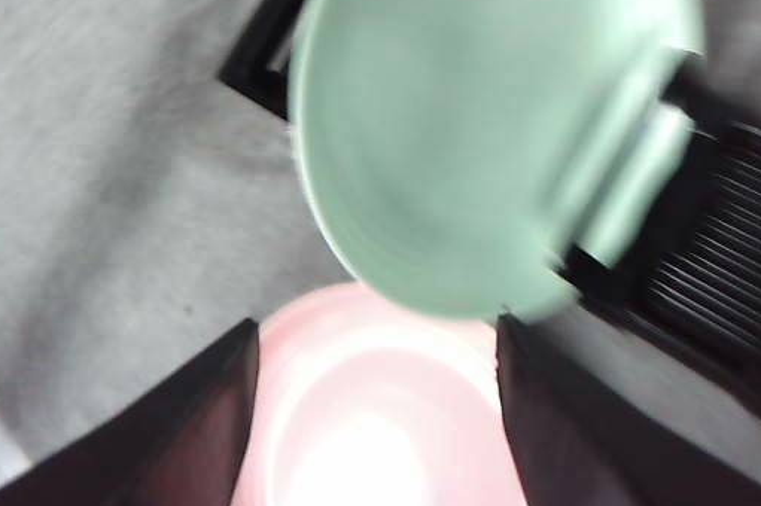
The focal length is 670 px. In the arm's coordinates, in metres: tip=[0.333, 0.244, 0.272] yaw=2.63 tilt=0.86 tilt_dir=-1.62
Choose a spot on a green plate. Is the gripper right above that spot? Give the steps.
Green plate: at (490, 60)
Going straight down, the gripper lands at: (600, 403)
Gap right in the image ≈ -0.014 m
Gap up in the image ≈ 0.137 m
Image right, in the arm's axes = (cos(yaw), sin(yaw)) = (cos(2.63), sin(2.63)) = (-0.872, 0.490)
Image up, in the arm's axes = (-sin(yaw), cos(yaw)) = (-0.490, -0.872)
Move = gap right × image right + gap up × image up = -0.014 × (-0.872, 0.490) + 0.137 × (-0.490, -0.872) = (-0.055, -0.126) m
Goal = tip + move = (0.333, 0.244) + (-0.055, -0.126) = (0.278, 0.118) m
Distance to move = √((-0.055)² + (-0.126)²) = 0.137 m
Lined up (within 0.02 m)? 0.137 ≥ 0.02, so no
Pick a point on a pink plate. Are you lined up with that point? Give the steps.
Pink plate: at (377, 433)
Going straight down, the gripper lands at: (600, 403)
Gap right in the image ≈ -0.113 m
Gap up in the image ≈ -0.014 m
Image right, in the arm's axes = (cos(yaw), sin(yaw)) = (cos(2.63), sin(2.63)) = (-0.872, 0.490)
Image up, in the arm's axes = (-sin(yaw), cos(yaw)) = (-0.490, -0.872)
Move = gap right × image right + gap up × image up = -0.113 × (-0.872, 0.490) + (-0.014) × (-0.490, -0.872) = (0.105, -0.043) m
Goal = tip + move = (0.333, 0.244) + (0.105, -0.043) = (0.438, 0.201) m
Distance to move = √(0.105² + (-0.043)²) = 0.113 m
Lined up (within 0.02 m)? 0.113 ≥ 0.02, so no
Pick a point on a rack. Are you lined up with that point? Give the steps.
Rack: at (751, 256)
Going straight down, the gripper lands at: (600, 403)
Gap right in the image ≈ 0.073 m
Gap up in the image ≈ 0.060 m
Image right, in the arm's axes = (cos(yaw), sin(yaw)) = (cos(2.63), sin(2.63)) = (-0.872, 0.490)
Image up, in the arm's axes = (-sin(yaw), cos(yaw)) = (-0.490, -0.872)
Move = gap right × image right + gap up × image up = 0.073 × (-0.872, 0.490) + 0.060 × (-0.490, -0.872) = (-0.093, -0.017) m
Goal = tip + move = (0.333, 0.244) + (-0.093, -0.017) = (0.240, 0.227) m
Distance to move = √((-0.093)² + (-0.017)²) = 0.095 m
Lined up (within 0.02 m)? 0.095 ≥ 0.02, so no
